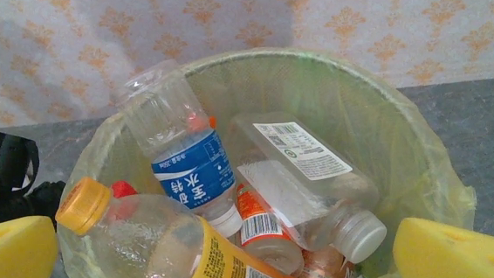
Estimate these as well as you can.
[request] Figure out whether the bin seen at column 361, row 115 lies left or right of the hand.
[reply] Right!
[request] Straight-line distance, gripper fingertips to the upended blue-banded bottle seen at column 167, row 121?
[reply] 18.9 centimetres from the fingertips.
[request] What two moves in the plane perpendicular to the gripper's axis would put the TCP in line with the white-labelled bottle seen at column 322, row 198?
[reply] In gripper coordinates, pointing the fingers straight at the white-labelled bottle seen at column 322, row 198 calls for a shift of 7.8 centimetres to the right and 11.3 centimetres down.
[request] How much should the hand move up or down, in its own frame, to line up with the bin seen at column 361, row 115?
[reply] The gripper's vertical error to the bin seen at column 361, row 115, expressed in its own frame, is 7.4 centimetres down.
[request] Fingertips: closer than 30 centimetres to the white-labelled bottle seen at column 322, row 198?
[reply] Yep.
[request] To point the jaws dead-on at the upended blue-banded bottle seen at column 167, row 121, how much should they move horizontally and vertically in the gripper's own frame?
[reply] Shift 4.7 centimetres to the left and 6.0 centimetres down.
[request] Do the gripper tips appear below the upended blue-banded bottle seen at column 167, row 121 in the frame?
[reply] Yep.
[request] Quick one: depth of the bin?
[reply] Approximately 31.3 centimetres.
